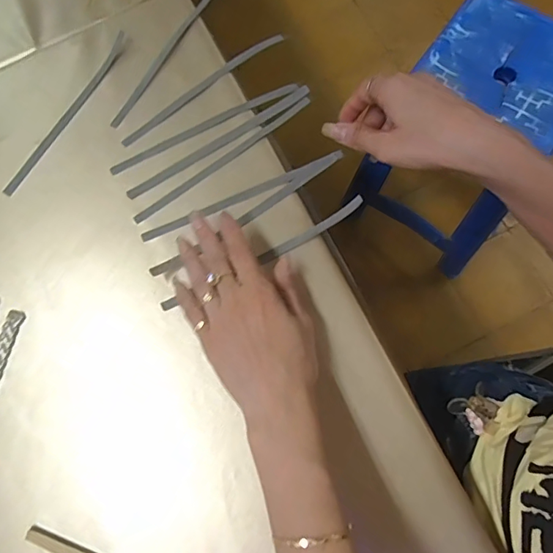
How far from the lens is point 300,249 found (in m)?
0.390

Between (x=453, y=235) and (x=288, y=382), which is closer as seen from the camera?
(x=288, y=382)

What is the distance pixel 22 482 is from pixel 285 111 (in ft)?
1.241

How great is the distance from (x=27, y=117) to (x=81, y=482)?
333 mm

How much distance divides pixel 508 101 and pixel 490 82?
0.044 metres

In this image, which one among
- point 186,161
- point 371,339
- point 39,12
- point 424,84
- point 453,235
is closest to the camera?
point 424,84

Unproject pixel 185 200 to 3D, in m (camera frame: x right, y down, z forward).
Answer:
(-0.082, -0.068, 0.411)

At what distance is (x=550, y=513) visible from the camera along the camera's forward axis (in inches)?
12.43

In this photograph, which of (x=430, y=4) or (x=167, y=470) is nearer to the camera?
(x=167, y=470)

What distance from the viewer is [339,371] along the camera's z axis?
366 millimetres

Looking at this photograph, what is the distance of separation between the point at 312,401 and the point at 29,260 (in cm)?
27.5

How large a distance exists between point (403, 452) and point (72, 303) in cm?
29.6

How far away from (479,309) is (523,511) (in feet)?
2.644

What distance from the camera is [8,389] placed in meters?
0.376

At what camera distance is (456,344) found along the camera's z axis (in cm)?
111.4

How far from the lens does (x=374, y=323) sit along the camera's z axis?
114.3 centimetres

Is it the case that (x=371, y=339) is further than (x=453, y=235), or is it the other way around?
(x=453, y=235)

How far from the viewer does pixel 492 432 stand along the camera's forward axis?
1.292 ft

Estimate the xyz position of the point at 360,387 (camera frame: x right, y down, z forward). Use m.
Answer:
(0.066, 0.087, 0.362)

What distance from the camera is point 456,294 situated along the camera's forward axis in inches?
43.01

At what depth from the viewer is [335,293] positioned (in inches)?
15.06

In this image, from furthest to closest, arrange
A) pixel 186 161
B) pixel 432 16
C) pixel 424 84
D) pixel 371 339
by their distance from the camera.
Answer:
pixel 432 16, pixel 186 161, pixel 371 339, pixel 424 84

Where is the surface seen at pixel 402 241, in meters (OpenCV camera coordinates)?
(0.297, -0.081, 1.081)
